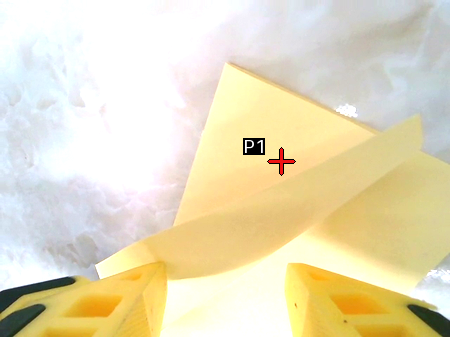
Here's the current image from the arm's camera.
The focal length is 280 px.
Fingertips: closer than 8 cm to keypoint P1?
yes
